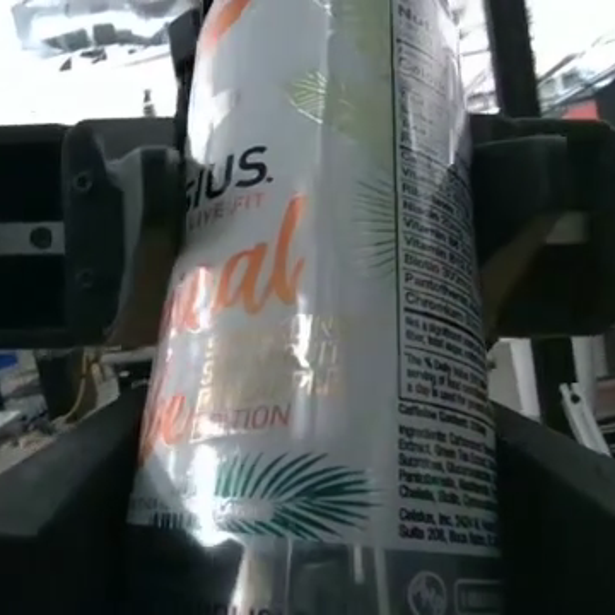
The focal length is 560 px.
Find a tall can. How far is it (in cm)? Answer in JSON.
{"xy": [315, 509], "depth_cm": 6.5}
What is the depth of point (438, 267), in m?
0.08
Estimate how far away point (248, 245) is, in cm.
8.1
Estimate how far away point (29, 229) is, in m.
0.15
